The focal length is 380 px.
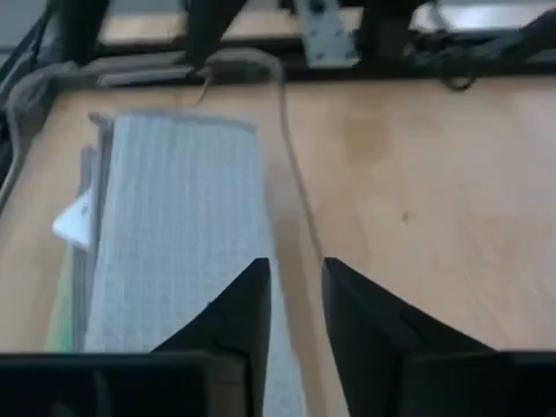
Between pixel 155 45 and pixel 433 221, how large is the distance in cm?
37.4

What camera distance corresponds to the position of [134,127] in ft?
0.57

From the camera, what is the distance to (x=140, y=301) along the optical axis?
0.429 ft

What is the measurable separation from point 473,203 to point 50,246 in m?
0.34

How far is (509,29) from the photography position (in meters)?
0.46

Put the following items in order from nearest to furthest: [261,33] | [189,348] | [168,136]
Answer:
[189,348]
[168,136]
[261,33]

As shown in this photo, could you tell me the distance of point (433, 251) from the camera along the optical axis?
28.6 cm

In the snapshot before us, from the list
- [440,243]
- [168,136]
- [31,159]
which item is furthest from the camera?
[31,159]

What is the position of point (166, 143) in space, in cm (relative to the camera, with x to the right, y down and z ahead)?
(-5.2, -3.0, 17.3)

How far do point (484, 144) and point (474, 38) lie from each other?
0.18 m

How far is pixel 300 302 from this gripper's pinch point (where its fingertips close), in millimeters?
155

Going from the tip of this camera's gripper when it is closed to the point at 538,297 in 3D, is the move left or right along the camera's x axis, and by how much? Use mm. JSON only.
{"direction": "right", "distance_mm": 173}

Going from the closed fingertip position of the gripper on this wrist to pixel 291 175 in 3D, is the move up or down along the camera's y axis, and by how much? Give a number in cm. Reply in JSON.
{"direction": "up", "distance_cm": 4.9}

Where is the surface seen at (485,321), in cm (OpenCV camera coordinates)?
(13.7, 7.5, 25.1)

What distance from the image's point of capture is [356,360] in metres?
0.08

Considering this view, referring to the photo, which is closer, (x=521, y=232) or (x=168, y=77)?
(x=521, y=232)

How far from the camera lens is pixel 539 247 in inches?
11.40

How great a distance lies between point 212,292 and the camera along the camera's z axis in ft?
0.46

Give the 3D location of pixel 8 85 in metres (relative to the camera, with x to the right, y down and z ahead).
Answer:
(-0.287, -0.131, 0.384)

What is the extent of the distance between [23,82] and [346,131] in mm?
345

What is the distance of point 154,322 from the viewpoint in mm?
128

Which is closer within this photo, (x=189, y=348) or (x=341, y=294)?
(x=189, y=348)

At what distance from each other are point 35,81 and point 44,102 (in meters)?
0.03

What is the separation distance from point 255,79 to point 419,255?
10.46 inches

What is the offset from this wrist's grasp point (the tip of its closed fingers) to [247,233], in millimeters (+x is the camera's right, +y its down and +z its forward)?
(-19, -9, 52)

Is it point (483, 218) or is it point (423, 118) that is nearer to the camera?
point (483, 218)

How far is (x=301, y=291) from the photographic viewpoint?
26.3 centimetres
